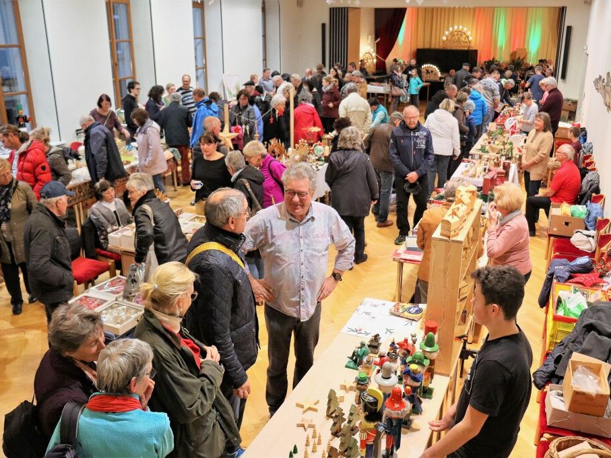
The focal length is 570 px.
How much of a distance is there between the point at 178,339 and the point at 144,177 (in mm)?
2233

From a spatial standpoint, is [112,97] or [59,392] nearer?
[59,392]

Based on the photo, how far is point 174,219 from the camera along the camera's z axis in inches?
184

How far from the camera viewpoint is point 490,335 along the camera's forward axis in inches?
92.9

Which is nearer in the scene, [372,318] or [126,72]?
[372,318]

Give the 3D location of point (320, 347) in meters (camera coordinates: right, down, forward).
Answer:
(0.13, 1.04, 4.97)

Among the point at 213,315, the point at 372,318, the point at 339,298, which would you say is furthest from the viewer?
the point at 339,298

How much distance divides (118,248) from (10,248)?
0.96 meters

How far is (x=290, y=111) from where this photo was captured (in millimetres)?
8646

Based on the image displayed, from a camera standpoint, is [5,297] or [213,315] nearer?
[213,315]

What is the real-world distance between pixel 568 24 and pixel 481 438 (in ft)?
50.3

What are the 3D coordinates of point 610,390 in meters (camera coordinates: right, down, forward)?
(1.82, 0.96, 3.35)

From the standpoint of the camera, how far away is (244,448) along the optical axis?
3484mm

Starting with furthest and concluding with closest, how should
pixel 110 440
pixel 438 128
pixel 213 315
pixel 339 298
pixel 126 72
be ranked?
pixel 126 72, pixel 438 128, pixel 339 298, pixel 213 315, pixel 110 440

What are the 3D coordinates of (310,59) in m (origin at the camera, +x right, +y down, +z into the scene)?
(0.18, -5.50, 18.36)

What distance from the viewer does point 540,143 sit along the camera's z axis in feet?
24.9

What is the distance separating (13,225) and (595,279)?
517cm

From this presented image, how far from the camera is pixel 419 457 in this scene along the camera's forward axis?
8.35ft

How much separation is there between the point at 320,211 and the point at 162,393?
1.60 metres

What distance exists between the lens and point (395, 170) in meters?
7.01

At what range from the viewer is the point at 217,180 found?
5775mm

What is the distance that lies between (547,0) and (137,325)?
15.6 meters

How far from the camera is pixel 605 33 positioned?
915 cm
